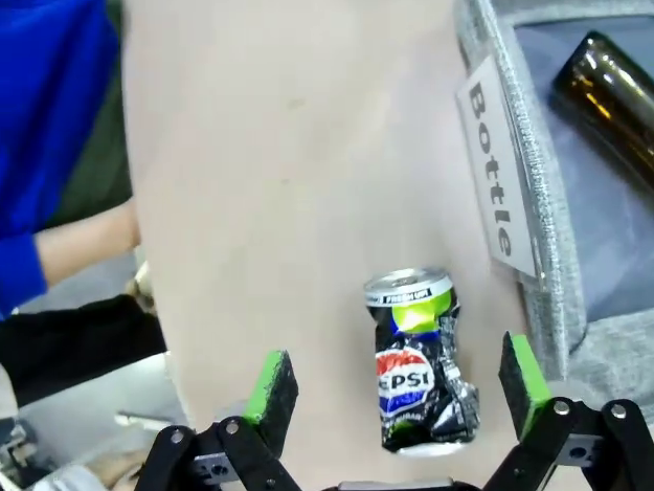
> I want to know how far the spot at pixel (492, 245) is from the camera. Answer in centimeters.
Seen from the camera, the spot at pixel (492, 245) lies at a depth of 22.8 cm.
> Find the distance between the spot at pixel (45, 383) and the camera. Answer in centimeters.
The camera sees the spot at pixel (45, 383) at a depth of 83.0 cm.
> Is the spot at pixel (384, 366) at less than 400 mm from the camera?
Yes
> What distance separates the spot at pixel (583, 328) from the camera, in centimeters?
In this image, the depth of the spot at pixel (583, 328) is roughly 20.5 cm.
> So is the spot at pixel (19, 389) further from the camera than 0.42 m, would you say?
Yes
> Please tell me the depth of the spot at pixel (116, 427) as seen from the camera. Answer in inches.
From where the picture was taken, the spot at pixel (116, 427) is about 72.9 in away.
